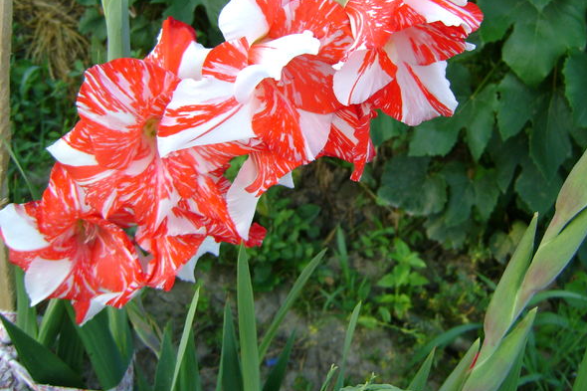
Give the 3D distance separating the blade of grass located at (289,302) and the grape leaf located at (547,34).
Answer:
448 mm
